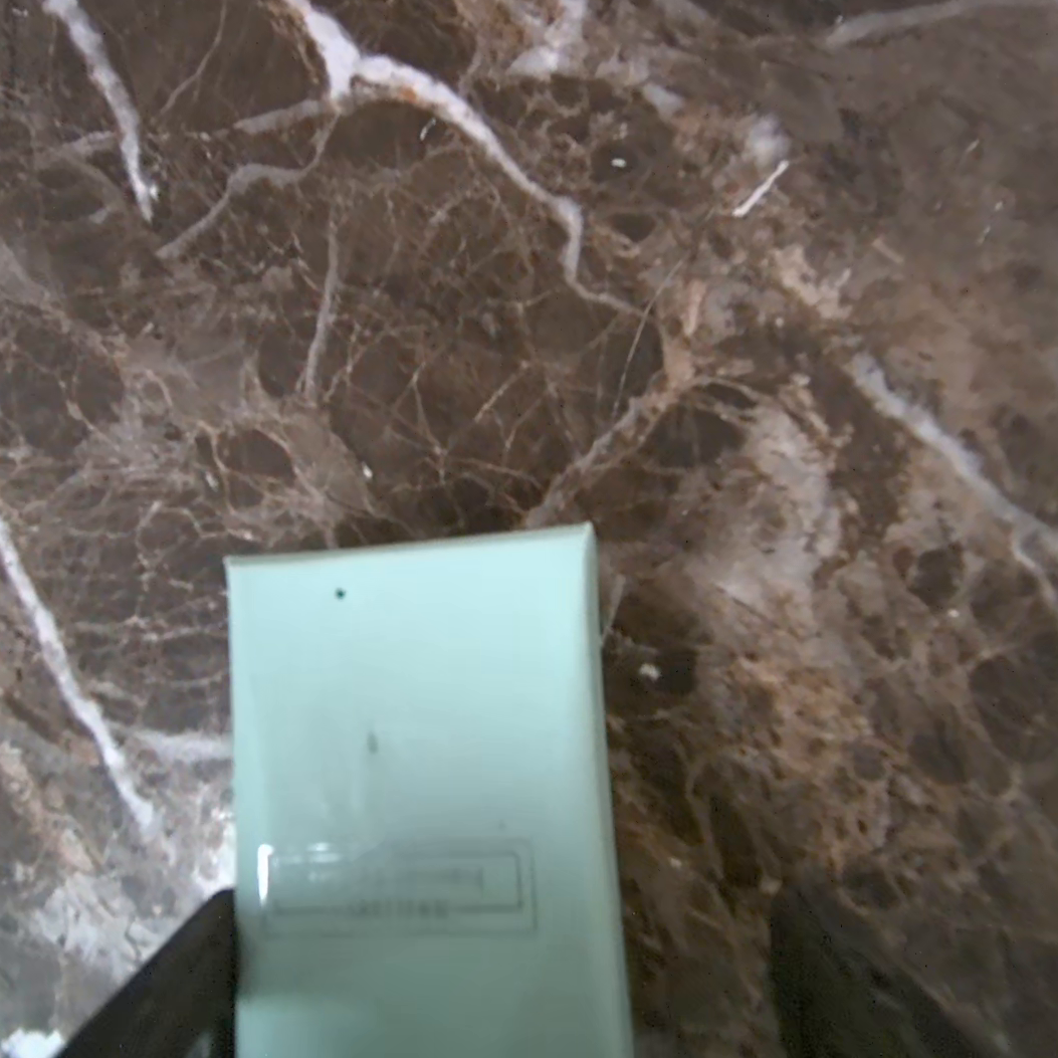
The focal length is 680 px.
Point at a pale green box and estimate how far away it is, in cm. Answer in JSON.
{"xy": [429, 886], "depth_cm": 8.2}
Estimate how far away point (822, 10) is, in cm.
12.0
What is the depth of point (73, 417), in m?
0.130
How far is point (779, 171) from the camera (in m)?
0.117
